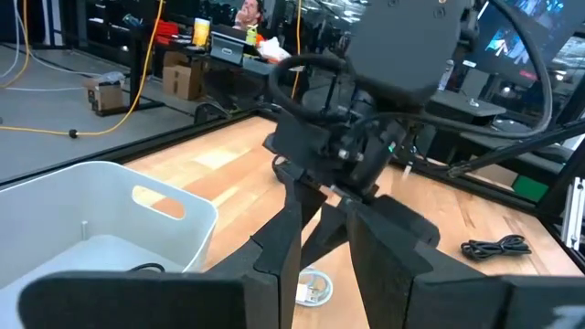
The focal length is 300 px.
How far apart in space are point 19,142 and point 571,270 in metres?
2.395

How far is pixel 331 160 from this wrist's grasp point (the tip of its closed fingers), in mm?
96

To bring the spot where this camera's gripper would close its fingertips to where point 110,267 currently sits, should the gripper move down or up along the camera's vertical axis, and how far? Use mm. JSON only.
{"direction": "down", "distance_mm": 75}

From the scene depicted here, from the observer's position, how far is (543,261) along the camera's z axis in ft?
1.570

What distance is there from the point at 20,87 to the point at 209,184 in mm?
2871

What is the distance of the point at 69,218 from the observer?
0.264m

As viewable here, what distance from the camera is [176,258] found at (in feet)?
0.961

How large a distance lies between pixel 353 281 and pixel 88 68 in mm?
3697

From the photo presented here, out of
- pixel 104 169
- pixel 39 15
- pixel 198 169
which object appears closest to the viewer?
pixel 104 169

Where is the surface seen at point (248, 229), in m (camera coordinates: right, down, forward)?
(-0.058, 0.078, 0.367)

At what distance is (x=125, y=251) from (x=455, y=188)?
2.162ft

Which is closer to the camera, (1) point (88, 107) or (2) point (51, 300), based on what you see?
(2) point (51, 300)

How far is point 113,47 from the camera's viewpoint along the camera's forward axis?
3182 millimetres

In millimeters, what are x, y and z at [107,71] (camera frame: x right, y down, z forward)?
(-1999, -1010, 3118)

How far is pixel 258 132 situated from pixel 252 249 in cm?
61.8

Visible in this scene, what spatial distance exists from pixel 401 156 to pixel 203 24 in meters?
1.682

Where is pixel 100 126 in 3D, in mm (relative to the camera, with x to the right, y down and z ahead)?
(-1410, -289, 2118)

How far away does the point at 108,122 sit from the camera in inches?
86.98

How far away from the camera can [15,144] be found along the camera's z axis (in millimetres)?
1654

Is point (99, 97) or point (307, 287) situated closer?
point (307, 287)

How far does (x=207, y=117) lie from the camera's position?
2.151 feet

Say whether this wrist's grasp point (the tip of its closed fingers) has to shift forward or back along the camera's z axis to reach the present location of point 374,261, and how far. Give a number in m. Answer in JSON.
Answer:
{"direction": "back", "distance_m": 0.035}

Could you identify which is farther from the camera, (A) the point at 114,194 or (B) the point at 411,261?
(A) the point at 114,194

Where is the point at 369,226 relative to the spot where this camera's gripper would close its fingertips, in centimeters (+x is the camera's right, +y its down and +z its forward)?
(1.0, -0.3, -2.9)

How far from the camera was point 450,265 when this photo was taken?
0.198 ft

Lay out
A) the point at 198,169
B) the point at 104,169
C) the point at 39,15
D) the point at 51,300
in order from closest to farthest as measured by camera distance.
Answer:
the point at 51,300, the point at 104,169, the point at 198,169, the point at 39,15

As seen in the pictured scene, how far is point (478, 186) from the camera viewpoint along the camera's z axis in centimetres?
66.9
